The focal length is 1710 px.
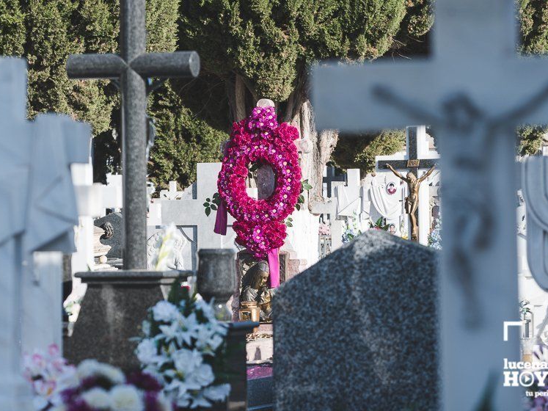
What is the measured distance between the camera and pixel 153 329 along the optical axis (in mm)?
8412

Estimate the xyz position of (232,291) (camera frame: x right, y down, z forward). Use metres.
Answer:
(-0.25, 0.52, 10.37)

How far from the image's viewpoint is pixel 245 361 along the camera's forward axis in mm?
9631

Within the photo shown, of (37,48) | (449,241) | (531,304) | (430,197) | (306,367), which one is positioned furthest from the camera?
(430,197)

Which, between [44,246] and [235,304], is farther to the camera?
[235,304]

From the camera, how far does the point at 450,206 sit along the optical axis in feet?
20.8

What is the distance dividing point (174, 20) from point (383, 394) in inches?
1157

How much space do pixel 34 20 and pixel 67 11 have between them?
3.47ft

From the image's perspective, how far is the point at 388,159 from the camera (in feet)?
104

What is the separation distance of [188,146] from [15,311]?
4764cm

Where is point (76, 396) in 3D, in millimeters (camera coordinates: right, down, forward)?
(-769, 745, 6671)

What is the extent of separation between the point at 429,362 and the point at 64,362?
74.1 inches

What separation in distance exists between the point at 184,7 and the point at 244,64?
11.0 feet

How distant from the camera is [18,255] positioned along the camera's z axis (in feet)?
24.2

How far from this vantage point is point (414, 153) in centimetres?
3036

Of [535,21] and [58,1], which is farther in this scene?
[535,21]

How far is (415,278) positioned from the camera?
8.70 m

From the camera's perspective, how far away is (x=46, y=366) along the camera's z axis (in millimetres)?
7827

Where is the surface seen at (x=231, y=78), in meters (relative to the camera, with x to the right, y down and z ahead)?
(-1.00, -2.99, 40.18)

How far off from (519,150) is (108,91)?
592 inches

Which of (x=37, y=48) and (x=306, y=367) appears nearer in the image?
(x=306, y=367)

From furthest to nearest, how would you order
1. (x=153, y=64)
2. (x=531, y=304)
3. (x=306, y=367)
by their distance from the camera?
(x=531, y=304) > (x=153, y=64) > (x=306, y=367)

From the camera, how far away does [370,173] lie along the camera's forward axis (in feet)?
191
